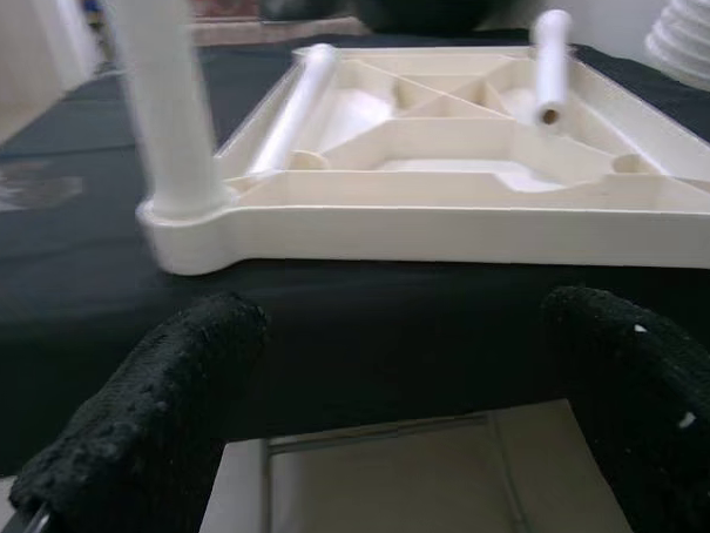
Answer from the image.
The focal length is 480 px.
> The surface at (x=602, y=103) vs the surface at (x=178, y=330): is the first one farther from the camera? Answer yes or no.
Yes.
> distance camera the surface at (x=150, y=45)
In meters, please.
Approximately 0.204 m.
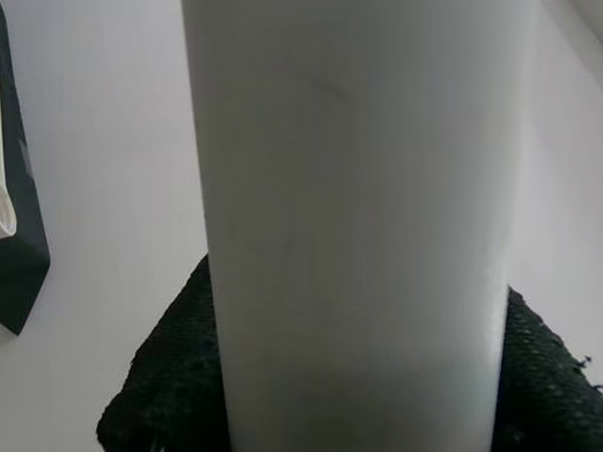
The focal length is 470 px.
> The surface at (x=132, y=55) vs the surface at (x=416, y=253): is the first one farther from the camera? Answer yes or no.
Yes.
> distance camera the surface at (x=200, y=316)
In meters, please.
Approximately 0.067 m.
